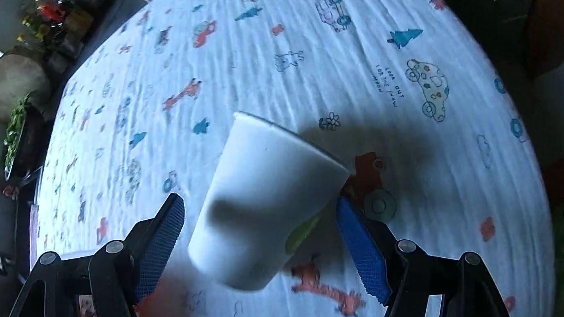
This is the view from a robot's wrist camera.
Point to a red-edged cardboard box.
There isn't a red-edged cardboard box in this view.
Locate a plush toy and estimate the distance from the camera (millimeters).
I can't spot any plush toy.
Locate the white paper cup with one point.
[263, 205]
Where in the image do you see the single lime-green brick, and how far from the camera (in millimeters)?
I can't see the single lime-green brick here.
